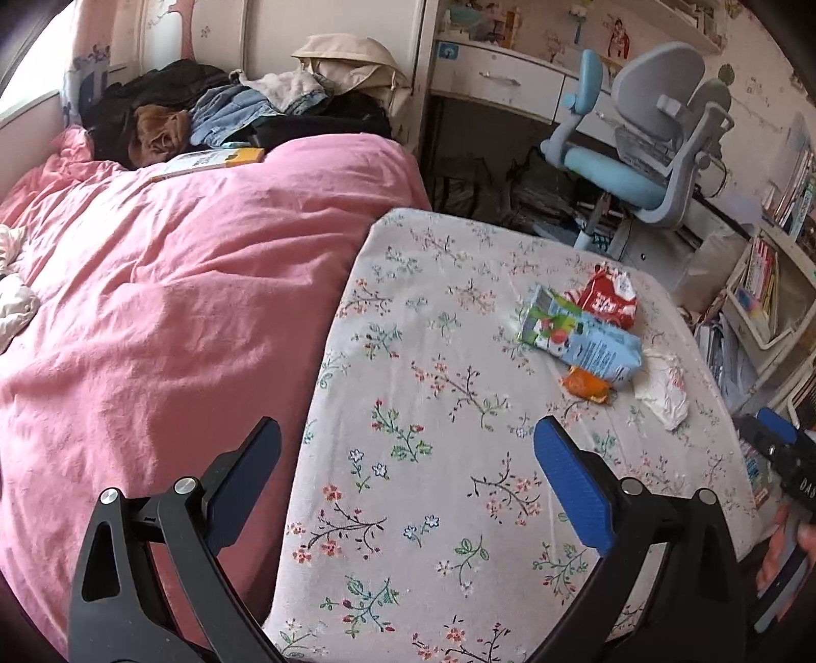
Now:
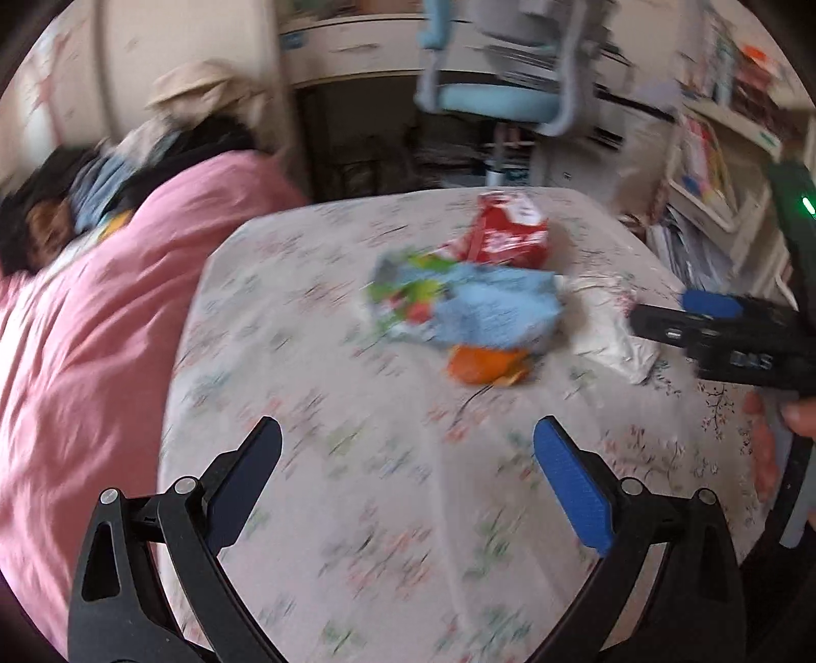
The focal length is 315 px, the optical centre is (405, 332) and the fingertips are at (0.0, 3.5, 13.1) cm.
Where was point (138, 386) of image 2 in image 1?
[299, 312]
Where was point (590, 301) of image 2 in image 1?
[654, 366]
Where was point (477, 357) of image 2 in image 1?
[584, 378]
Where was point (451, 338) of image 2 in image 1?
[570, 360]
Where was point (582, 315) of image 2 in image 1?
[647, 373]
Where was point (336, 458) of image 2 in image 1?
[486, 419]
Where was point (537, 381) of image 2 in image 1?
[612, 406]
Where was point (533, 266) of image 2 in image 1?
[625, 329]
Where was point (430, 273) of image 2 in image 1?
[567, 311]
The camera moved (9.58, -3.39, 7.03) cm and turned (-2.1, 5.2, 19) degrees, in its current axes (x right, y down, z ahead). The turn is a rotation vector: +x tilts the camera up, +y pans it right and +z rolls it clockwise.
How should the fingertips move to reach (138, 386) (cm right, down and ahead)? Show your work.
Same point in image 1: (299, 312)
Lens distortion: too large to triangulate
Estimated depth ≈ 17.8 cm
Right of the camera ≈ -21.1 cm
Down from the camera ≈ 4.3 cm
From the fingertips = (right, down, depth) - fingertips = (-21.1, 4.3, 17.8) - (0.0, 3.5, 13.1) = (-21.1, 0.8, 4.7) cm
Would closing now pinch that exact spot? no
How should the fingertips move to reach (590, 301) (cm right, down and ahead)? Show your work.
Same point in image 1: (654, 366)
Lens distortion: too large to triangulate
Estimated depth ≈ 20.2 cm
Right of the camera ≈ 13.6 cm
Down from the camera ≈ -2.2 cm
From the fingertips = (right, down, depth) - fingertips = (13.6, -2.2, 20.2) - (0.0, 3.5, 13.1) = (13.6, -5.7, 7.1) cm
Would closing now pinch that exact spot? no
